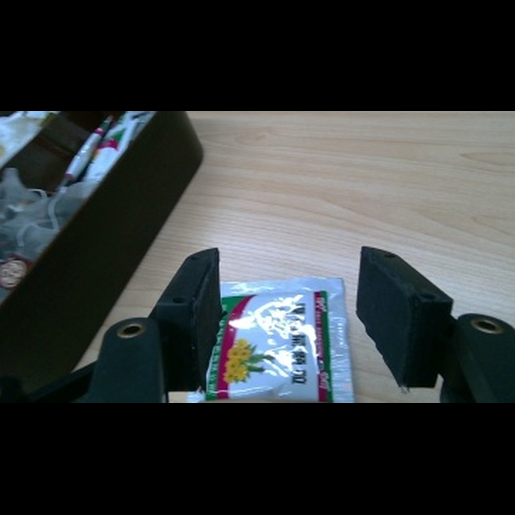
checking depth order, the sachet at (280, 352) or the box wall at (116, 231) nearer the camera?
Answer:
The closer one is the sachet.
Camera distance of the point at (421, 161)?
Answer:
Maybe 21.6 cm.
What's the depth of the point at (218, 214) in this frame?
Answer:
Looks like 23.4 cm.
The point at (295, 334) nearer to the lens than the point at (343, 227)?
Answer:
yes
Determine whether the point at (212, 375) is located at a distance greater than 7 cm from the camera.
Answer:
yes
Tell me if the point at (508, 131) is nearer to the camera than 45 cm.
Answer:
yes
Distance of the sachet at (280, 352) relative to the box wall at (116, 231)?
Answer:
My estimate is 12.8 cm.
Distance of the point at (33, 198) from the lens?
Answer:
20.5 cm or so.
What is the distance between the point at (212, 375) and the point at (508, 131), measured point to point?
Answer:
Around 25.6 cm, point to point.
